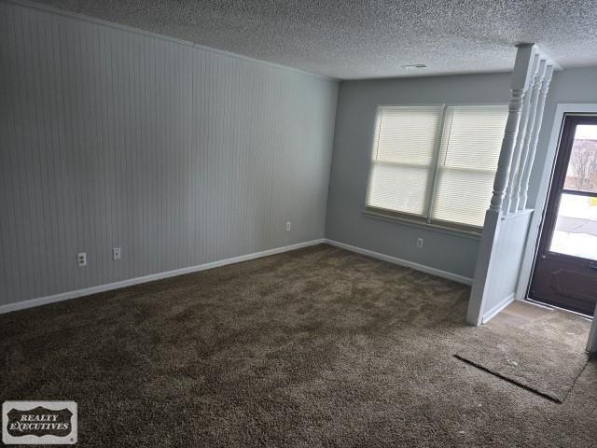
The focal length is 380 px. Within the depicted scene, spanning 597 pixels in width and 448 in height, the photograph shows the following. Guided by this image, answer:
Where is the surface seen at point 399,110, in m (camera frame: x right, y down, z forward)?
(1.28, -1.43, 4.77)

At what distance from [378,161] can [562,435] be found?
3.59 meters

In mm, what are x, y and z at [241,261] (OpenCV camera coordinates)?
(-703, 463, 4617)

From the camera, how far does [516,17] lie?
2346 mm

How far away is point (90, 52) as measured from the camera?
3.06 m

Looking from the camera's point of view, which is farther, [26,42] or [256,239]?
[256,239]

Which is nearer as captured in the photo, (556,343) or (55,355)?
(55,355)

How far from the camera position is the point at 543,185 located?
379 centimetres

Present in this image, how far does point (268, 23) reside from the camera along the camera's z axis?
2854mm

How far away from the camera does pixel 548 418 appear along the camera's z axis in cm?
223

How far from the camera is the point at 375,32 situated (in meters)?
2.83

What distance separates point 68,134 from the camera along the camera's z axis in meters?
3.06

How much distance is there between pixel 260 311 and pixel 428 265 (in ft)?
7.87

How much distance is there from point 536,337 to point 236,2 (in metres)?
3.52

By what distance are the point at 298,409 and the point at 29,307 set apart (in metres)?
2.40

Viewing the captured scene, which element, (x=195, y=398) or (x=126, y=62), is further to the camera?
(x=126, y=62)

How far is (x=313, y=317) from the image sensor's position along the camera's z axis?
10.7 feet

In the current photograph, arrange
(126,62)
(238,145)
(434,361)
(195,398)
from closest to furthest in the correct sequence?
(195,398) → (434,361) → (126,62) → (238,145)

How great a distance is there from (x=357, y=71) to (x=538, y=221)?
255 centimetres

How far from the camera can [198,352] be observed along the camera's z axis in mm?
2617

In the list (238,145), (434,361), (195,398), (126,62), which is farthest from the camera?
(238,145)

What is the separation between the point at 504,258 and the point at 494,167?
3.63 feet

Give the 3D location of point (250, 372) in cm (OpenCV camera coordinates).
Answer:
(-31, 96, 243)
